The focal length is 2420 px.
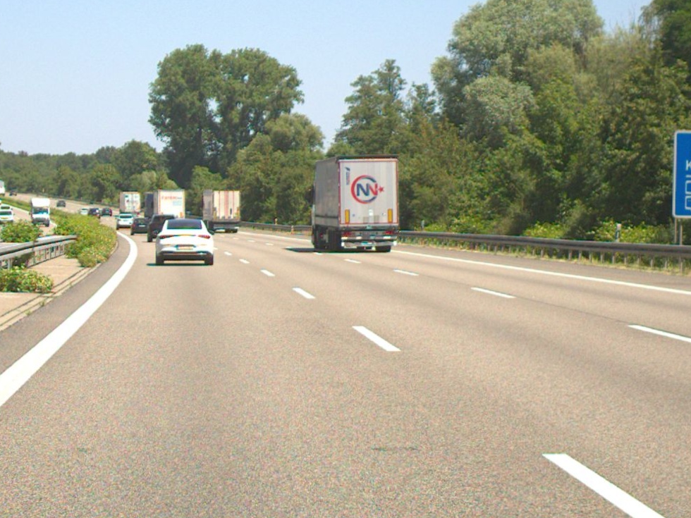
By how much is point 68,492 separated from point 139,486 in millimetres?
549

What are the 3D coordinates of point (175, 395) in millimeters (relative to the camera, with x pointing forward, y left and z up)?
(20349, 1434, -1139)

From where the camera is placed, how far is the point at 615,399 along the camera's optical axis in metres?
20.0

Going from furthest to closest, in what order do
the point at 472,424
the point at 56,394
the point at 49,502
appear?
the point at 56,394 > the point at 472,424 > the point at 49,502

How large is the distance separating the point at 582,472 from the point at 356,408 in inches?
193

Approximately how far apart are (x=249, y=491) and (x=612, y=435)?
13.7 feet

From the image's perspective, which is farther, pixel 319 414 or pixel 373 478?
pixel 319 414

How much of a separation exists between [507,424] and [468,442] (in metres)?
1.39

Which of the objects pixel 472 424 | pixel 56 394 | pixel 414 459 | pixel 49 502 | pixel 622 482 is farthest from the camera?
pixel 56 394

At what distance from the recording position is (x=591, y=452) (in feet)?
51.0

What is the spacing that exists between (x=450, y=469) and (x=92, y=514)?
9.34 ft

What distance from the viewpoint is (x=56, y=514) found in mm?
12257

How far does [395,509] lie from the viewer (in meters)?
12.5

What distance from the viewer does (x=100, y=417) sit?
17995 millimetres

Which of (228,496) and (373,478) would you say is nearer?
(228,496)

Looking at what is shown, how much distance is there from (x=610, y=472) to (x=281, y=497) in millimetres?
2216

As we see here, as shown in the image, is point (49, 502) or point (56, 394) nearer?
point (49, 502)

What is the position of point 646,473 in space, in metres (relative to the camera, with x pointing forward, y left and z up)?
(14.23, -1.76, -1.24)

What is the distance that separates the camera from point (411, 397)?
20127mm

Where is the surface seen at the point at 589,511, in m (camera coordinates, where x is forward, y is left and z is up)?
(12.52, -1.25, -1.29)

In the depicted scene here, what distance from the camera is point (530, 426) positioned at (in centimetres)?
1752

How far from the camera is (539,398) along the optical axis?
19.9m

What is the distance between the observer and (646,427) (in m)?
17.3
